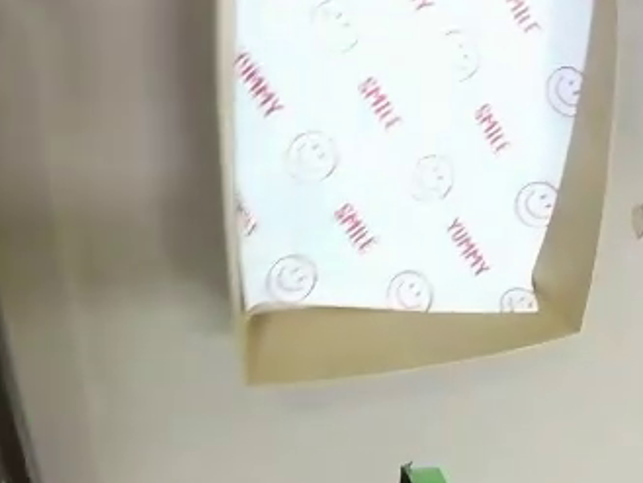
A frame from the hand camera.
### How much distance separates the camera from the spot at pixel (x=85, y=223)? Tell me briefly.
Around 221mm.

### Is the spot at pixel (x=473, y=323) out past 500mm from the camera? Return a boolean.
false

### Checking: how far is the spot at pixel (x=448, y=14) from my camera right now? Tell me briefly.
That's 228mm.

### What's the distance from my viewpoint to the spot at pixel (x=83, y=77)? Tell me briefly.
204mm from the camera.

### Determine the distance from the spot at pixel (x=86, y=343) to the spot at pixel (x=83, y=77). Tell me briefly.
approx 93mm

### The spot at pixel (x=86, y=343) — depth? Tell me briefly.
It's 236mm away.

